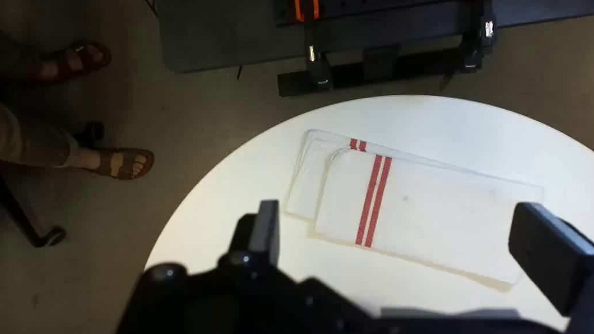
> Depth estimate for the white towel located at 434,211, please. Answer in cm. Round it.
approx. 63 cm
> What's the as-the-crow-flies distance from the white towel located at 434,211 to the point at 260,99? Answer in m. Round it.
approx. 1.14 m
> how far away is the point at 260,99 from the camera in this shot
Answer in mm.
approx. 1662 mm
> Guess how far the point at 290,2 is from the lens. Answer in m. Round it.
approx. 0.56 m
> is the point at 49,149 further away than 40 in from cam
yes
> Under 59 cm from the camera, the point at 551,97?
no
